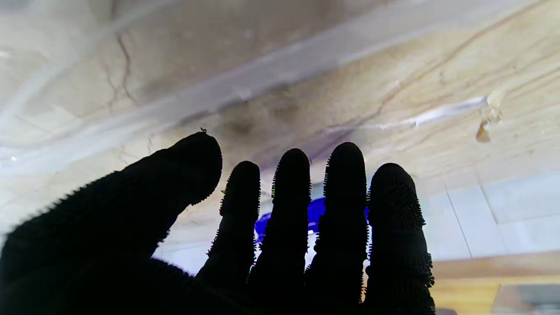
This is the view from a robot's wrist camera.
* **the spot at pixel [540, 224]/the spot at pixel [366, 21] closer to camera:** the spot at pixel [366, 21]
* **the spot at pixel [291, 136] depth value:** 13.4 centimetres
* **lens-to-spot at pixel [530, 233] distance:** 36.3 centimetres
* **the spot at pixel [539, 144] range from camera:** 20.6 centimetres
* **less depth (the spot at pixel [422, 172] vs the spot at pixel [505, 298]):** the spot at pixel [422, 172]
